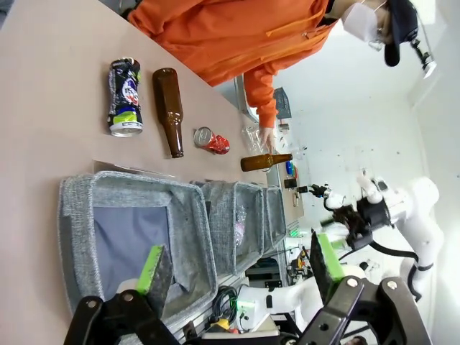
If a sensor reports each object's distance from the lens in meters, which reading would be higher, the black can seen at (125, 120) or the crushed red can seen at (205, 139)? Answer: the crushed red can
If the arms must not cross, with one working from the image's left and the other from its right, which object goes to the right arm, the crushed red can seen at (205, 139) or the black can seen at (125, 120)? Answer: the crushed red can
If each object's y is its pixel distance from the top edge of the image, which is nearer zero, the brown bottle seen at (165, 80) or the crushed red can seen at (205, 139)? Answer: the brown bottle
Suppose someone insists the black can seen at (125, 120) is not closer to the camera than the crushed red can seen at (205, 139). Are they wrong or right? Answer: wrong
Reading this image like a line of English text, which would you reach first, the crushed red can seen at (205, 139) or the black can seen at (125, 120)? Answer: the black can
